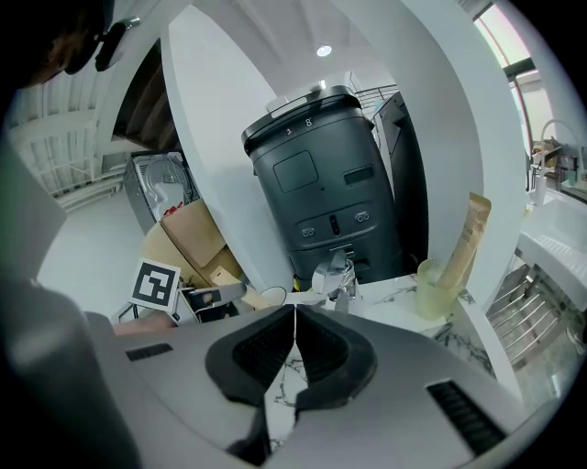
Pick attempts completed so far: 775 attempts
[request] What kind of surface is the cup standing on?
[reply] a white marble-patterned countertop
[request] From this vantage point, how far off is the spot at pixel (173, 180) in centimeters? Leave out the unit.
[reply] 104.2
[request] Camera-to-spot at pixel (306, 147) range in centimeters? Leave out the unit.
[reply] 45.2
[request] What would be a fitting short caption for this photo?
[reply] Robot gripper at a marble-look counter
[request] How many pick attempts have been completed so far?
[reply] 775 attempts
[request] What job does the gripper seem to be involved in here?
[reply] handling a cup and paper-wrapped item
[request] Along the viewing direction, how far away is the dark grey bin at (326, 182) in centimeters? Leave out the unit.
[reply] 48.9
